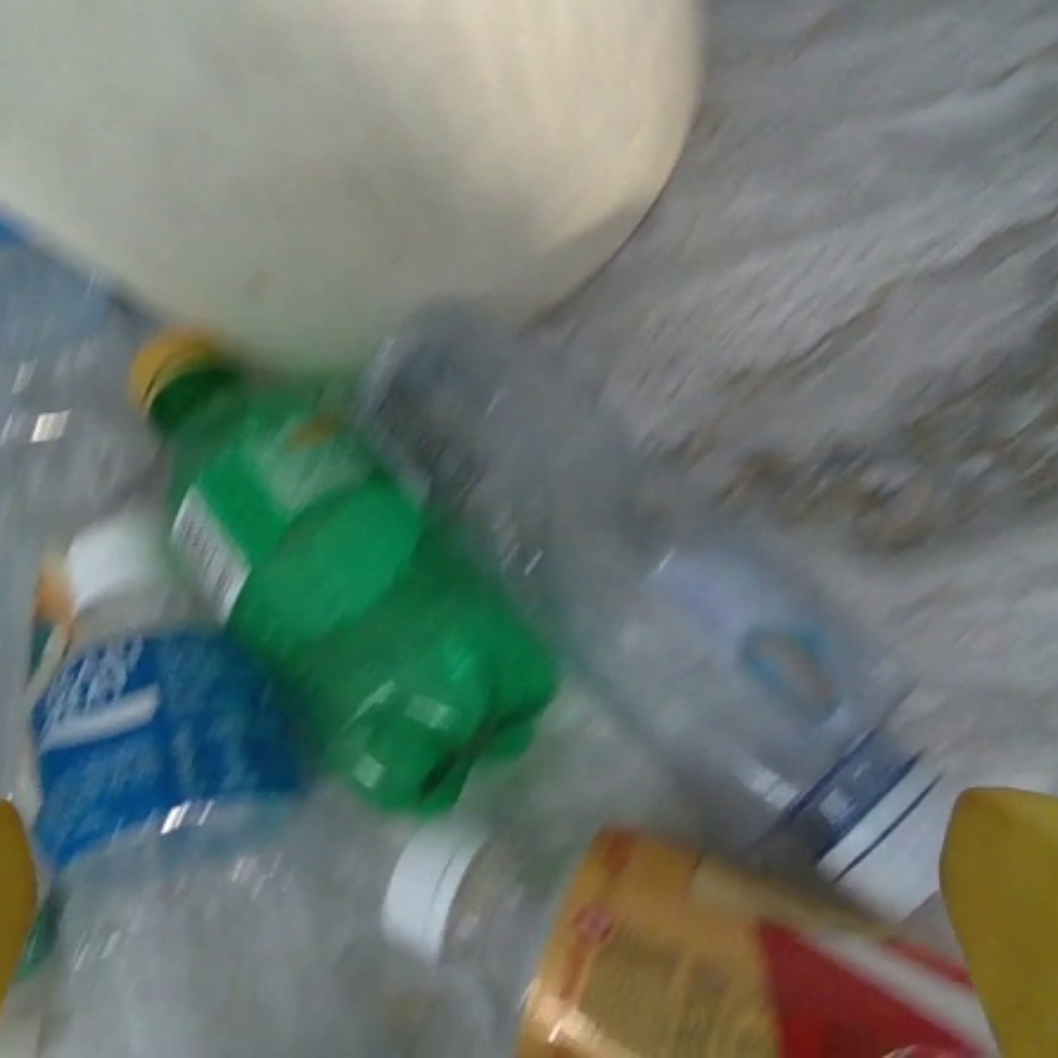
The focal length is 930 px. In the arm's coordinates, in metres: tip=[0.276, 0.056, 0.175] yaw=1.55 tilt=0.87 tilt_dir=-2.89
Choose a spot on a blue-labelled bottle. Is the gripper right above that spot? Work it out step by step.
Blue-labelled bottle: pixel (160, 750)
Where the gripper would land: (661, 847)
Gap right in the image: about -0.118 m
Gap up in the image: about 0.025 m
Image right, in the arm's axes = (cos(yaw), sin(yaw)) = (cos(1.55), sin(1.55)) = (0.021, 1.000)
Image up, in the arm's axes = (-sin(yaw), cos(yaw)) = (-1.000, 0.021)
Move = gap right * image right + gap up * image up = -0.118 * (0.021, 1.000) + 0.025 * (-1.000, 0.021) = (-0.027, -0.117) m
Goal = tip + move = (0.276, 0.056) + (-0.027, -0.117) = (0.249, -0.061) m
Distance to move = sqrt((-0.027)^2 + (-0.117)^2) = 0.120 m
Lined up (within 0.02 m)? 0.120 >= 0.02, so no
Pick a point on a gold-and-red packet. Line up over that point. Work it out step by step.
Gold-and-red packet: pixel (738, 988)
Where the gripper would land: (661, 847)
Gap right in the image: about 0.014 m
Gap up in the image: about -0.026 m
Image right, in the arm's axes = (cos(yaw), sin(yaw)) = (cos(1.55), sin(1.55)) = (0.021, 1.000)
Image up, in the arm's axes = (-sin(yaw), cos(yaw)) = (-1.000, 0.021)
Move = gap right * image right + gap up * image up = 0.014 * (0.021, 1.000) + (-0.026) * (-1.000, 0.021) = (0.026, 0.013) m
Goal = tip + move = (0.276, 0.056) + (0.026, 0.013) = (0.302, 0.069) m
Distance to move = sqrt(0.026^2 + 0.013^2) = 0.029 m
Lined up before moving (within 0.02 m)? 0.029 >= 0.02, so no
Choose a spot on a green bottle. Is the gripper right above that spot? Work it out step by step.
Green bottle: pixel (347, 606)
Where the gripper would land: (661, 847)
Gap right in the image: about -0.069 m
Gap up in the image: about 0.057 m
Image right, in the arm's axes = (cos(yaw), sin(yaw)) = (cos(1.55), sin(1.55)) = (0.021, 1.000)
Image up, in the arm's axes = (-sin(yaw), cos(yaw)) = (-1.000, 0.021)
Move = gap right * image right + gap up * image up = -0.069 * (0.021, 1.000) + 0.057 * (-1.000, 0.021) = (-0.058, -0.068) m
Goal = tip + move = (0.276, 0.056) + (-0.058, -0.068) = (0.218, -0.012) m
Distance to move = sqrt((-0.058)^2 + (-0.068)^2) = 0.089 m
Lined up (within 0.02 m)? 0.089 >= 0.02, so no
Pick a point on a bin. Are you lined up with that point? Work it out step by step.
Bin: pixel (238, 110)
Where the gripper would land: (661, 847)
Gap right in the image: about -0.060 m
Gap up in the image: about 0.141 m
Image right, in the arm's axes = (cos(yaw), sin(yaw)) = (cos(1.55), sin(1.55)) = (0.021, 1.000)
Image up, in the arm's axes = (-sin(yaw), cos(yaw)) = (-1.000, 0.021)
Move = gap right * image right + gap up * image up = -0.060 * (0.021, 1.000) + 0.141 * (-1.000, 0.021) = (-0.142, -0.057) m
Goal = tip + move = (0.276, 0.056) + (-0.142, -0.057) = (0.134, -0.001) m
Distance to move = sqrt((-0.142)^2 + (-0.057)^2) = 0.153 m
Lined up (within 0.02 m)? 0.153 >= 0.02, so no
